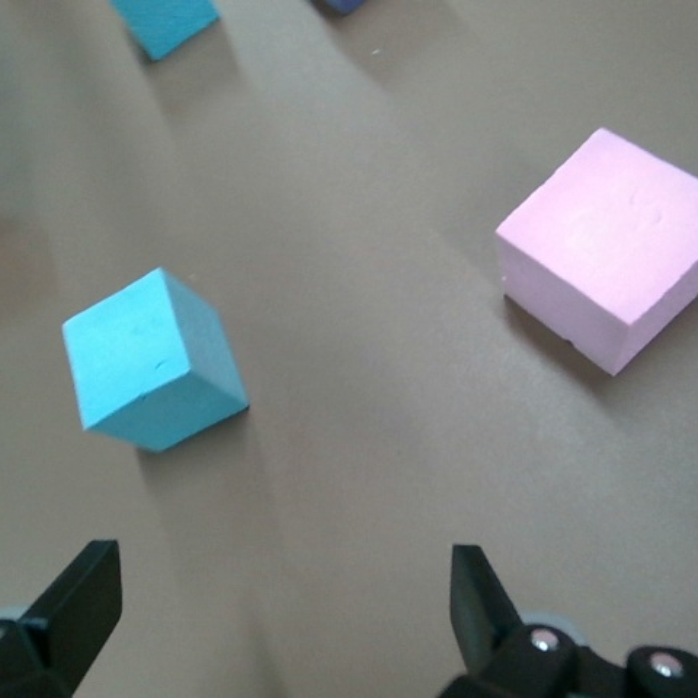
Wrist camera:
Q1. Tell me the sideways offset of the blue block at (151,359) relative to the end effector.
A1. 69 millimeters left.

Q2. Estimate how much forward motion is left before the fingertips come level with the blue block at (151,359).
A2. Around 101 millimeters to go.

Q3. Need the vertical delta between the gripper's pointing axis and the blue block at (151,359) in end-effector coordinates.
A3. A correction of 45 millimeters up.

